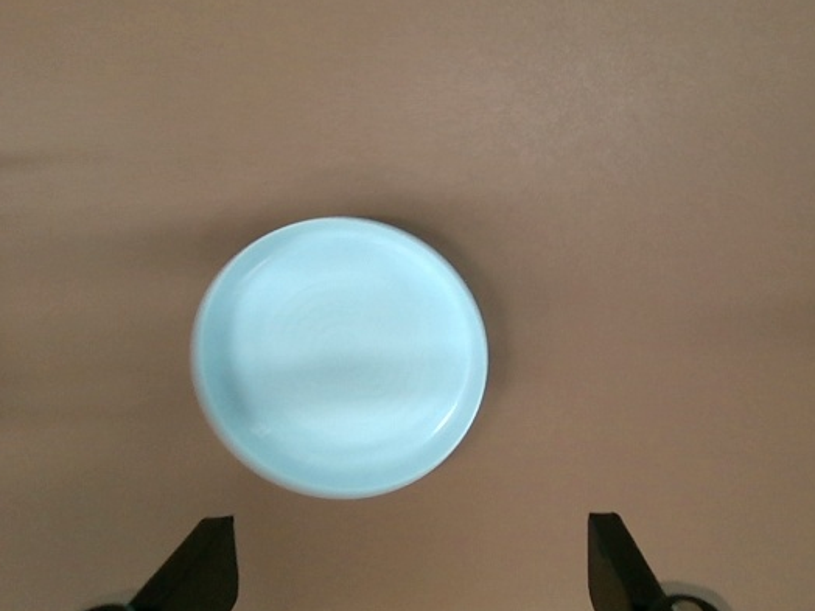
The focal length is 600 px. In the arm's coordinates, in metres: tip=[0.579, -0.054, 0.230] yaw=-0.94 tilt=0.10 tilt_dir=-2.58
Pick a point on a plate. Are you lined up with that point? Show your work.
Plate: pixel (342, 355)
Going straight down, the gripper lands at: (433, 324)
Offset right in the picture ≈ -0.060 m
Offset up in the picture ≈ -0.021 m
Picture right, in the arm's axes = (cos(yaw), sin(yaw)) = (cos(-0.94), sin(-0.94)) = (0.590, -0.808)
Picture up, in the arm's axes = (-sin(yaw), cos(yaw)) = (0.808, 0.590)
Move = offset right × picture right + offset up × picture up = -0.060 × (0.590, -0.808) + (-0.021) × (0.808, 0.590) = (-0.052, 0.036) m
New position = tip + move = (0.579, -0.054) + (-0.052, 0.036) = (0.527, -0.018) m
Length of the move = √((-0.052)² + 0.036²) = 0.063 m
Lined up (within 0.02 m)? 0.063 ≥ 0.02, so no
